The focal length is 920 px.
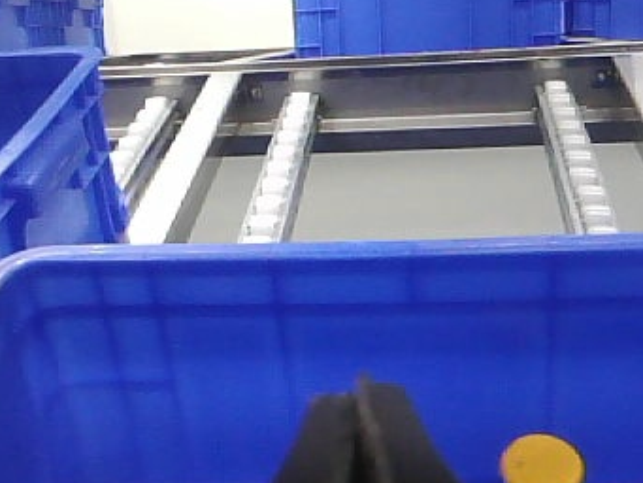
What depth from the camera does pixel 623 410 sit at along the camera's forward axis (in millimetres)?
483

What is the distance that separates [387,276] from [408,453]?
14.22 inches

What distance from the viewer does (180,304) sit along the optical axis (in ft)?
1.57

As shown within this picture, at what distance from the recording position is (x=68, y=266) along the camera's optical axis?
47.7cm

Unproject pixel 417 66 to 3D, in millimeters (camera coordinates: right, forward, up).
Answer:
(112, 1062, 203)

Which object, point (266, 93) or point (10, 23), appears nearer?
point (266, 93)

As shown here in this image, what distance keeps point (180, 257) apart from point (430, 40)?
1.01 meters

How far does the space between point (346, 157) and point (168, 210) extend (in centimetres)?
31.1

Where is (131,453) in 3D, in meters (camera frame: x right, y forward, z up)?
(-0.108, 0.537, -0.121)

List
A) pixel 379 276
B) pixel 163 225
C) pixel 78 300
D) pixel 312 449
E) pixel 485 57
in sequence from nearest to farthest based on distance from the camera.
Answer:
pixel 312 449, pixel 379 276, pixel 78 300, pixel 163 225, pixel 485 57

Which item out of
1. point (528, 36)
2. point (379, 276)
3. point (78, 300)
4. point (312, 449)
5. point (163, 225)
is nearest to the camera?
point (312, 449)

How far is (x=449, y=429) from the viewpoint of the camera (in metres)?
0.50

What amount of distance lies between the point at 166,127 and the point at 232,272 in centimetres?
62.0

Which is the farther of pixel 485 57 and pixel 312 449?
pixel 485 57

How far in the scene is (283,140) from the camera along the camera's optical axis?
3.163 feet

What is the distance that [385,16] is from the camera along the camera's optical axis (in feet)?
4.57

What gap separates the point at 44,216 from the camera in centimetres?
63.2

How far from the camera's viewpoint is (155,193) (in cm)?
83.8

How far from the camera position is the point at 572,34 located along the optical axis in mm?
1635

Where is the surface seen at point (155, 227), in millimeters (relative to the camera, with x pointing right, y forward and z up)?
(-140, 783, 12)

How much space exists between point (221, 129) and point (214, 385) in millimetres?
539

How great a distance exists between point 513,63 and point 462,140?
10.5cm

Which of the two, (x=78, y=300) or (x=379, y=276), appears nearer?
(x=379, y=276)
